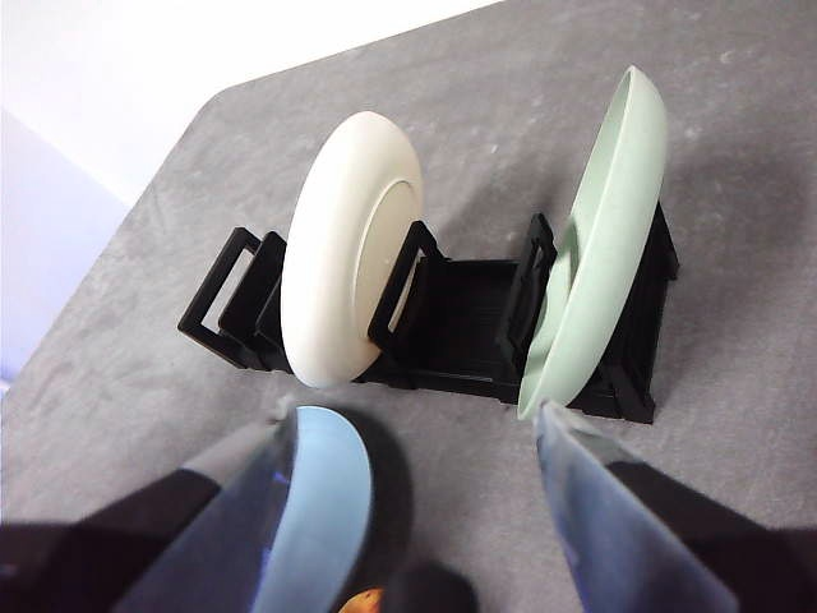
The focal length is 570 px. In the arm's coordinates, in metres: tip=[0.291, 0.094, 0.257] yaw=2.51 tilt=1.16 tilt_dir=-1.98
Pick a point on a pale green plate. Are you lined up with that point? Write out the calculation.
Pale green plate: pixel (600, 244)
Spot straight below the gripper: below the picture
Error right in the picture ≈ 0.049 m
Error up in the picture ≈ 0.108 m
Picture right, in the arm's axes = (cos(yaw), sin(yaw)) = (cos(2.51), sin(2.51)) = (-0.807, 0.590)
Picture up, in the arm's axes = (-sin(yaw), cos(yaw)) = (-0.590, -0.807)
Move = error right × picture right + error up × picture up = 0.049 × (-0.807, 0.590) + 0.108 × (-0.590, -0.807) = (-0.103, -0.058) m
Goal = tip + move = (0.291, 0.094) + (-0.103, -0.058) = (0.188, 0.036) m
Distance to move = √((-0.103)² + (-0.058)²) = 0.118 m
Lined up (within 0.02 m)? 0.118 ≥ 0.02, so no
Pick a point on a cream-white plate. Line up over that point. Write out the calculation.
Cream-white plate: pixel (351, 262)
Spot straight below the gripper: below the picture
Error right in the picture ≈ -0.091 m
Error up in the picture ≈ 0.182 m
Picture right, in the arm's axes = (cos(yaw), sin(yaw)) = (cos(2.51), sin(2.51)) = (-0.807, 0.590)
Picture up, in the arm's axes = (-sin(yaw), cos(yaw)) = (-0.590, -0.807)
Move = error right × picture right + error up × picture up = -0.091 × (-0.807, 0.590) + 0.182 × (-0.590, -0.807) = (-0.034, -0.201) m
Goal = tip + move = (0.291, 0.094) + (-0.034, -0.201) = (0.257, -0.107) m
Distance to move = √((-0.034)² + (-0.201)²) = 0.204 m
Already lined up (within 0.02 m)? 0.204 ≥ 0.02, so no
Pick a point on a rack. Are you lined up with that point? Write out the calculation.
Rack: pixel (460, 326)
Spot straight below the gripper: below the picture
Error right in the picture ≈ -0.074 m
Error up in the picture ≈ 0.226 m
Picture right, in the arm's axes = (cos(yaw), sin(yaw)) = (cos(2.51), sin(2.51)) = (-0.807, 0.590)
Picture up, in the arm's axes = (-sin(yaw), cos(yaw)) = (-0.590, -0.807)
Move = error right × picture right + error up × picture up = -0.074 × (-0.807, 0.590) + 0.226 × (-0.590, -0.807) = (-0.074, -0.226) m
Goal = tip + move = (0.291, 0.094) + (-0.074, -0.226) = (0.217, -0.132) m
Distance to move = √((-0.074)² + (-0.226)²) = 0.238 m
Lined up (within 0.02 m)? 0.238 ≥ 0.02, so no
